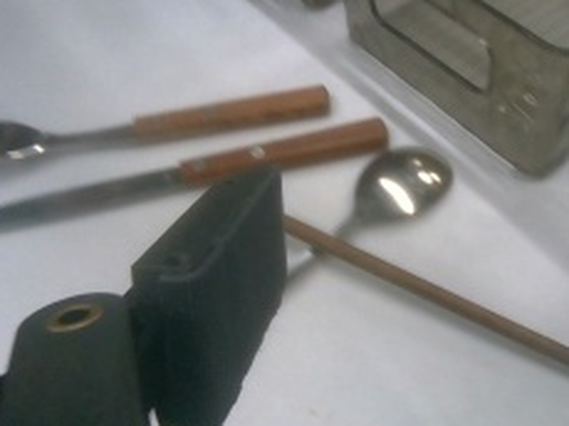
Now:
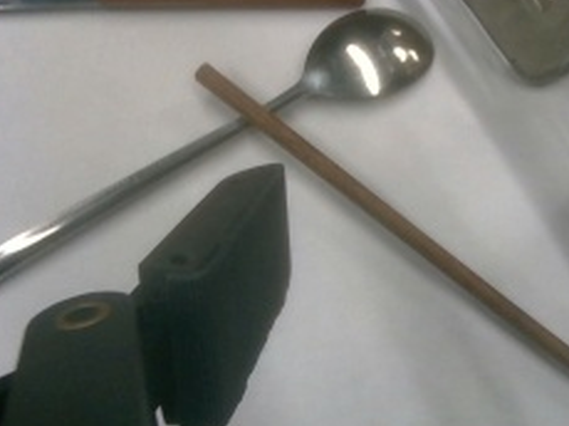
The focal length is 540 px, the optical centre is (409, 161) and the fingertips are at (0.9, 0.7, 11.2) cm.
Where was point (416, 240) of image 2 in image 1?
[476, 313]
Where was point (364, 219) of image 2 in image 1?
[430, 309]
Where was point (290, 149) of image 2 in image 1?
[358, 264]
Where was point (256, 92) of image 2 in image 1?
[319, 226]
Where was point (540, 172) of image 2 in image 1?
[562, 243]
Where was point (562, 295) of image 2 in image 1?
out of view
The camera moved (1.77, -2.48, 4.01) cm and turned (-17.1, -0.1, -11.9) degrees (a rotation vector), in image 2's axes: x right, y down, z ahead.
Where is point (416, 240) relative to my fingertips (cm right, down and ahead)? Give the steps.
Same point in image 1: (476, 313)
Lens distortion: small
With the camera's turn undone = (476, 313) rotated by (17.1, 0.1, 11.9) degrees = (459, 159)
Parallax in y = 159 − 240 = -81 px
Pixels from centre = 159 − 161 = -2 px
Depth = (focal length × move down − pixels from centre × move ahead) / parallax = (540 × (-2.48) − (-2) × 4.01) / (-81) = (-1339.2 − (-8.02)) / (-81) = -1331.18 / (-81) = 16.4 cm
Right of the camera = (x − centre x) × depth / focal length = (416 − 409) × 16.4 / 540 = 0.2 cm
Down from the camera = (y − centre y) × depth / focal length = (240 − 161) × 16.4 / 540 = 2.4 cm
From the fingertips = (right, down, depth) − fingertips = (0.2, 2.4, 16.4) − (0.9, 0.7, 11.2) = (-0.7, 1.7, 5.2) cm
If I closed now, would that point be between the fingertips? no
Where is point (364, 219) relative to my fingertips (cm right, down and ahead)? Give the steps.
Same point in image 1: (430, 309)
Lens distortion: small
With the camera's turn undone = (430, 309) rotated by (17.1, 0.1, 11.9) degrees = (417, 147)
Parallax in y = 147 − 219 = -72 px
Pixels from centre = 147 − 161 = -14 px
Depth = (focal length × move down − pixels from centre × move ahead) / parallax = (540 × (-2.48) − (-14) × 4.01) / (-72) = (-1339.2 − (-56.14)) / (-72) = -1283.06 / (-72) = 17.8 cm
Right of the camera = (x − centre x) × depth / focal length = (364 − 409) × 17.8 / 540 = -1.5 cm
Down from the camera = (y − centre y) × depth / focal length = (219 − 161) × 17.8 / 540 = 1.9 cm
From the fingertips = (right, down, depth) − fingertips = (-1.5, 1.9, 17.8) − (0.9, 0.7, 11.2) = (-2.4, 1.2, 6.6) cm
If I closed now, would that point be between the fingertips? no
